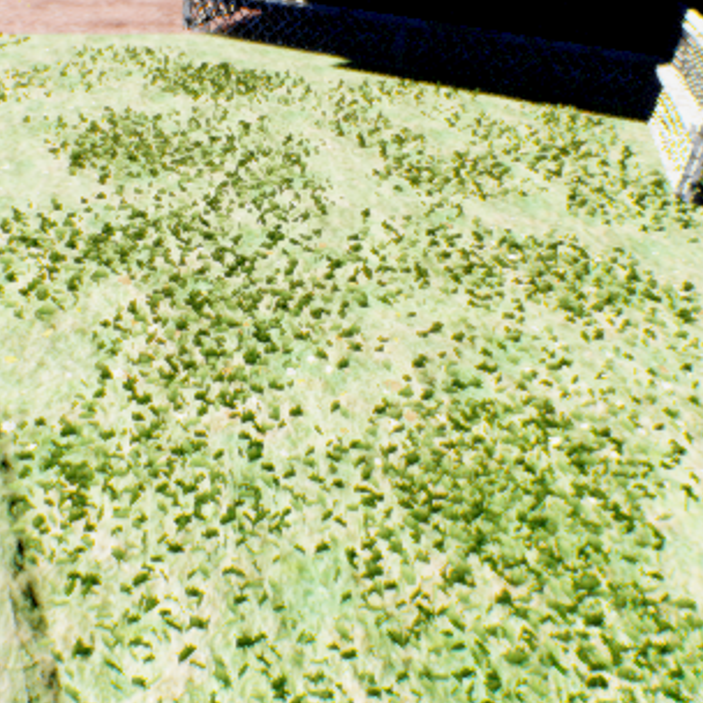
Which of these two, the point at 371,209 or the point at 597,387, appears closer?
the point at 597,387

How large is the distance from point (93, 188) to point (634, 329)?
6044 millimetres

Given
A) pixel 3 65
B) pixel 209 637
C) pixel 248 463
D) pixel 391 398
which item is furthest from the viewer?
pixel 3 65

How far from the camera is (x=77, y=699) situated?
374 centimetres

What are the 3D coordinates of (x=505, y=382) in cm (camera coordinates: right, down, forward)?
(124, 21, 650)

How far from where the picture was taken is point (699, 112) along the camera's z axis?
10.7m

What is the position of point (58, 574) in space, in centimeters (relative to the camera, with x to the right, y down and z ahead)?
(-166, 123, 425)

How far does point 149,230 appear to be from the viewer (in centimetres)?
771

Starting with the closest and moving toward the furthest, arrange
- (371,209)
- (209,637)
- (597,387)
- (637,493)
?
(209,637), (637,493), (597,387), (371,209)

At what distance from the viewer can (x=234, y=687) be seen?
156 inches

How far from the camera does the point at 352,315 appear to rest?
697cm

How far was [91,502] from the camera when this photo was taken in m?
4.63

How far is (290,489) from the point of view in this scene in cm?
507

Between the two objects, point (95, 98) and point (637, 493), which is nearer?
point (637, 493)

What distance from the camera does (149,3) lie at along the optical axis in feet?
59.5

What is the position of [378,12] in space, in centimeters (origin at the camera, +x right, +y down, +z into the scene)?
(58, -713, 1482)

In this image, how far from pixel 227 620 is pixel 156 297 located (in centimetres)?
325

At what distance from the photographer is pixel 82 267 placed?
22.6 feet

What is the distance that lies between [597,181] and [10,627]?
32.0 feet

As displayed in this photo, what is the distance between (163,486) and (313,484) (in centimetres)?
100

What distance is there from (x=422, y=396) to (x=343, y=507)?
137 cm

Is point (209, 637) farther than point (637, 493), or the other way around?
point (637, 493)

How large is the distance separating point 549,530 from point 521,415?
3.94ft
